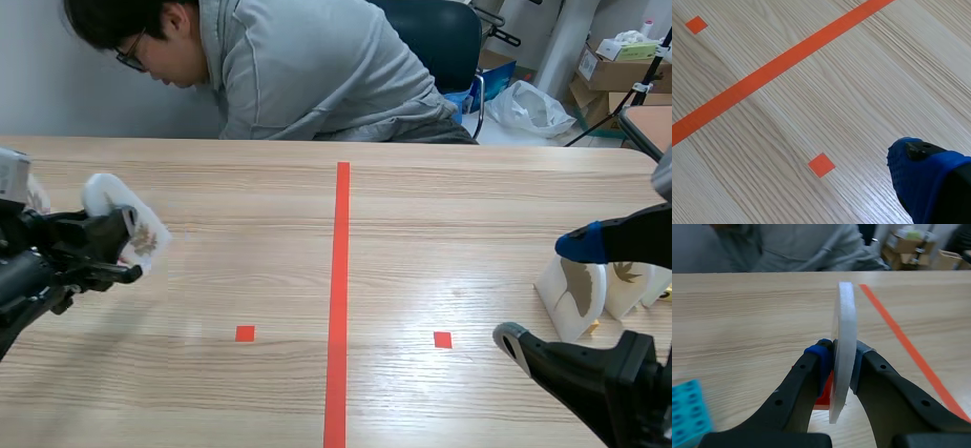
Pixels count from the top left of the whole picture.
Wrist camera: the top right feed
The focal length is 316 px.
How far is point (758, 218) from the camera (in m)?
0.29
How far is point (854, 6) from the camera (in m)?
0.39
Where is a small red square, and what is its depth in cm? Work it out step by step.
Pixel: (821, 164)
Endpoints: (814, 157), (827, 173)
Apparent size = √((827 - 814)² + (173 - 157)²) = 21 px
Physical size ≈ 2.0 cm
Distance = focal length × physical size / apparent size = 316 × 2.0 / 21 = 30.1 cm
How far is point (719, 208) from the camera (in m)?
0.29
